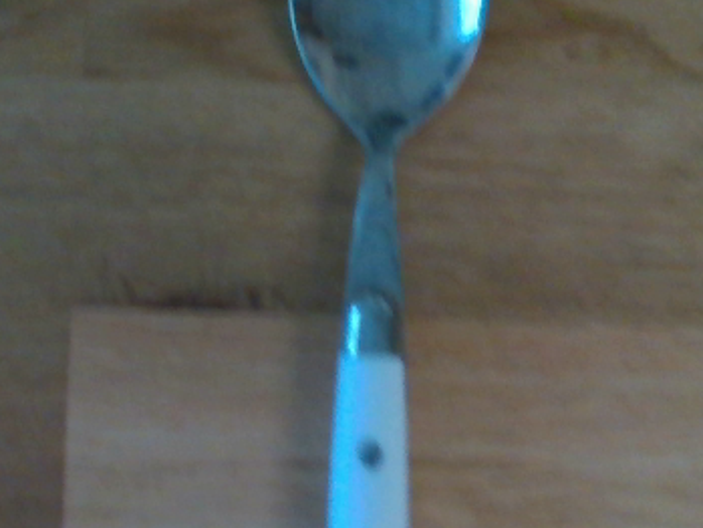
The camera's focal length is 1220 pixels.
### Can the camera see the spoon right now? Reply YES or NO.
YES.

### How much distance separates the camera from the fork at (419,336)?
The camera can't see the fork from here.

